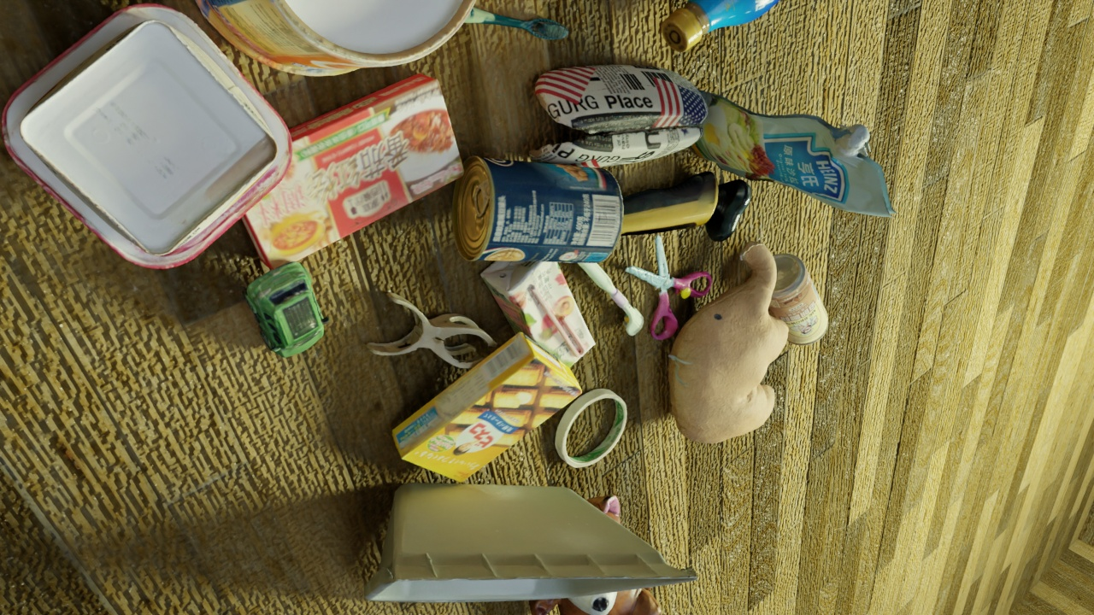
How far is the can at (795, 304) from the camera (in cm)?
88.9
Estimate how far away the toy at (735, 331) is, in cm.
82.9
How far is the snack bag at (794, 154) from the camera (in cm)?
65.7
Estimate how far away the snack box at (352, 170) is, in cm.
52.1
